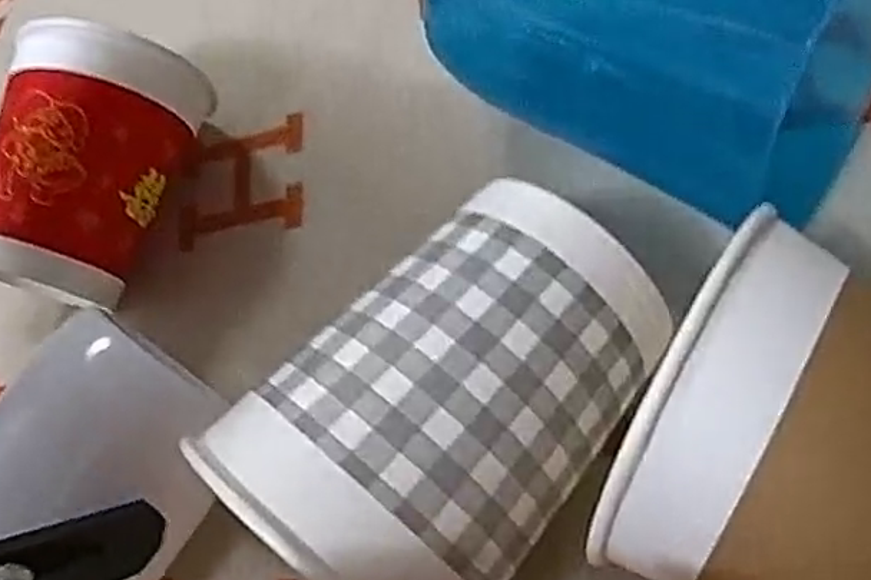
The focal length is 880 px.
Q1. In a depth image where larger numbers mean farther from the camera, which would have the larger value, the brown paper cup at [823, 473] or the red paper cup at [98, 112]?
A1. the red paper cup

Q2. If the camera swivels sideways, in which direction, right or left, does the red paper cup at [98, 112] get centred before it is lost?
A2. left

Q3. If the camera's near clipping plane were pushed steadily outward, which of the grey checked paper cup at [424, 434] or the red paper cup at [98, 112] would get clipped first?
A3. the grey checked paper cup

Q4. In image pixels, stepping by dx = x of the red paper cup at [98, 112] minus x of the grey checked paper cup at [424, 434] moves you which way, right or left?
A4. left

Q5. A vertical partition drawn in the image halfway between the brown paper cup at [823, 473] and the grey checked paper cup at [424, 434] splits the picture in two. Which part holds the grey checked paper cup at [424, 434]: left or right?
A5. left

